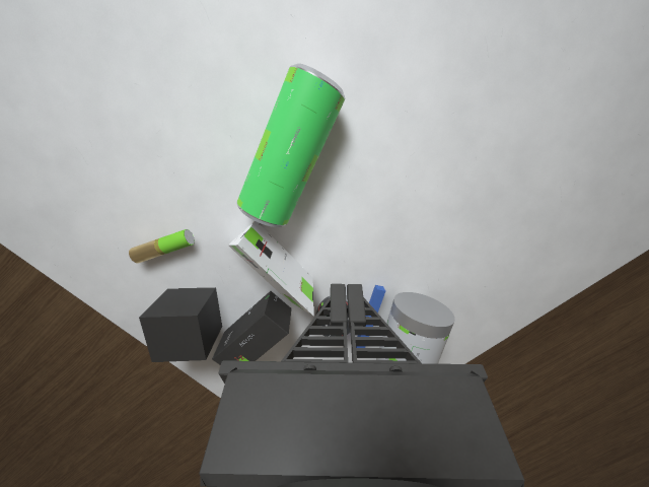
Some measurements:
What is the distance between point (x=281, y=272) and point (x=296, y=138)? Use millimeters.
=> 122 mm
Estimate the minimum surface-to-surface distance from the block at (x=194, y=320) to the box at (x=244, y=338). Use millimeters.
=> 6 mm
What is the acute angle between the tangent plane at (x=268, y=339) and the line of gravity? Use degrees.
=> 90°
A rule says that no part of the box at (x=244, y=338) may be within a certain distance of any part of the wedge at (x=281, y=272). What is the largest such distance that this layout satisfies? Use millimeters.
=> 4 mm
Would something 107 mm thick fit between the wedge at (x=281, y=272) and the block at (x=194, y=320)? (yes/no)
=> no
